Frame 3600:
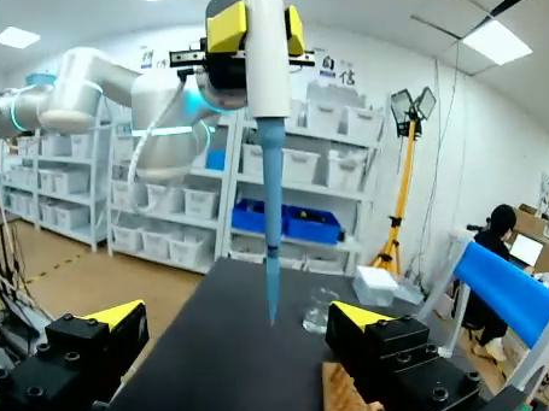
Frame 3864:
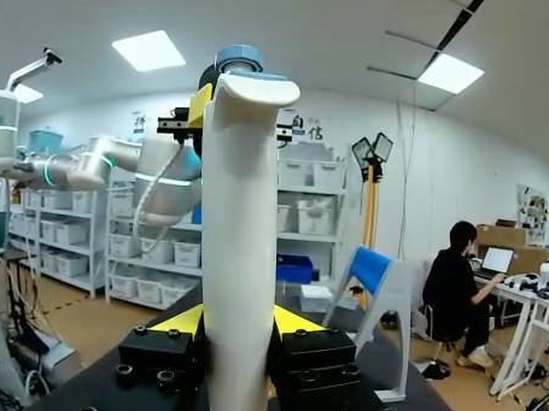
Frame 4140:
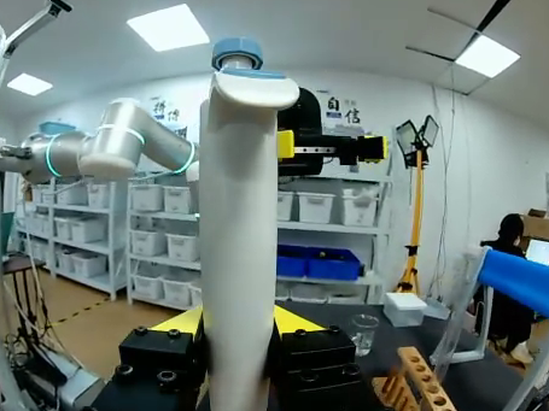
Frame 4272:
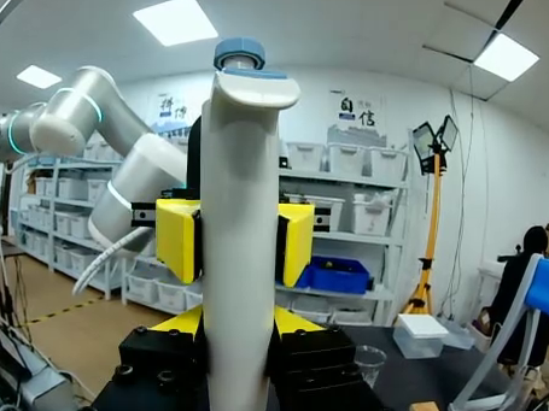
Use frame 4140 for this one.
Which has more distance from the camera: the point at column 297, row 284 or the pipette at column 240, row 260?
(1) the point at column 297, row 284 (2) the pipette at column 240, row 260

1

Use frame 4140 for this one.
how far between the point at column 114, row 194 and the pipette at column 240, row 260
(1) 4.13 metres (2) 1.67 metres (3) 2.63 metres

3

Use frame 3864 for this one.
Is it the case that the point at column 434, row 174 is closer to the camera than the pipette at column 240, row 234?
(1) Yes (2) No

2

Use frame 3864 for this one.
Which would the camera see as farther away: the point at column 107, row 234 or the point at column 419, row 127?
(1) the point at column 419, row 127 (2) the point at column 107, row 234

1

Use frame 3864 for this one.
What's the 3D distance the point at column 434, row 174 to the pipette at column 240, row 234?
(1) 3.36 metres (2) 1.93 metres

1

